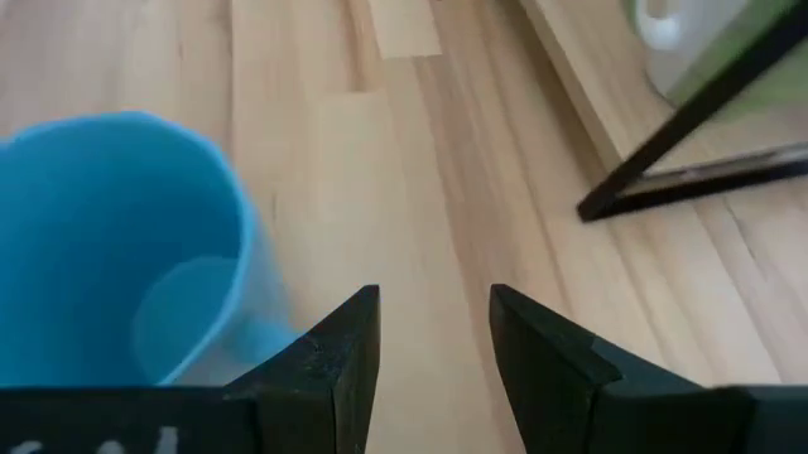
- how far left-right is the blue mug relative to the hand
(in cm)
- The left-right offset of the blue mug with respect to the end effector is 12.9 centimetres to the left.
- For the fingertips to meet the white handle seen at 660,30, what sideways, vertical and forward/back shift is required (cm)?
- From the current fingertip position, the white handle seen at 660,30 is reached by moving 10.4 centimetres to the right, 7.5 centimetres up and 10.2 centimetres forward.
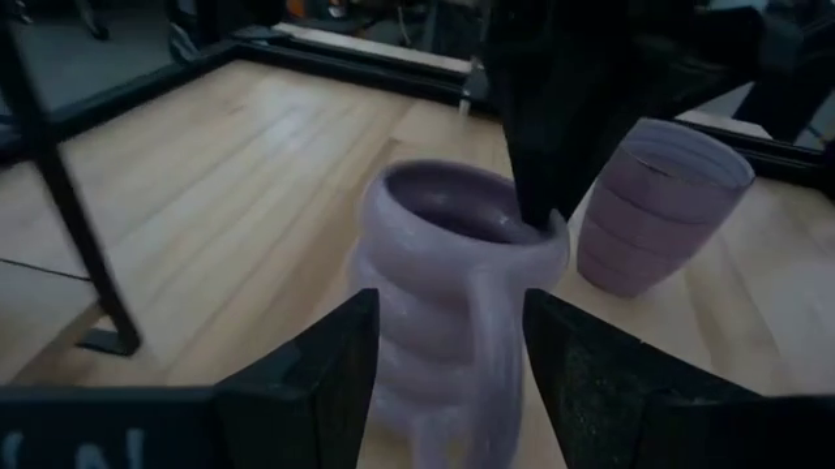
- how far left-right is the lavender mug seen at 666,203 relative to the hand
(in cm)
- The left-right offset of the lavender mug seen at 666,203 with respect to the end effector is 12.9 centimetres to the right.
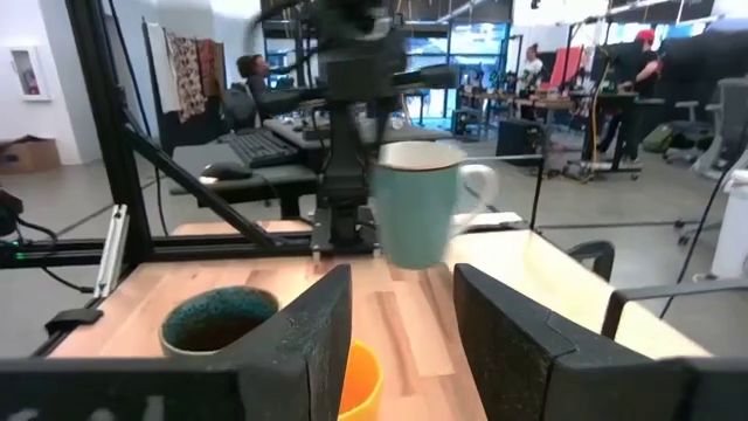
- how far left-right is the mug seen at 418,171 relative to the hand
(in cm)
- The left-right offset of the mug seen at 418,171 with respect to the end effector is 3.3 centimetres to the right.
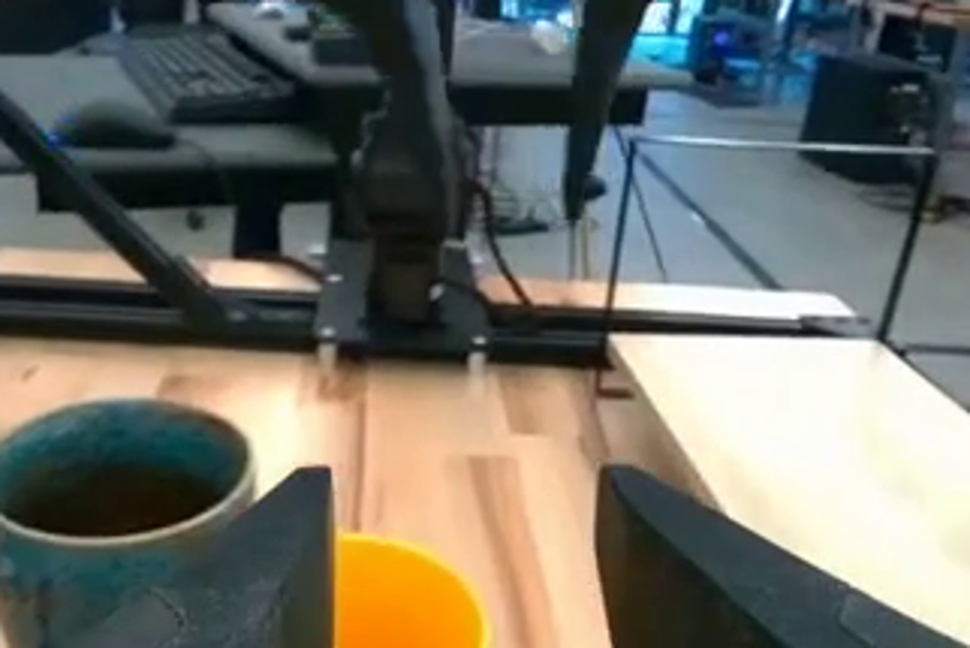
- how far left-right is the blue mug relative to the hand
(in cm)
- The left-right offset of the blue mug with respect to the end effector is 12.2 centimetres to the left.
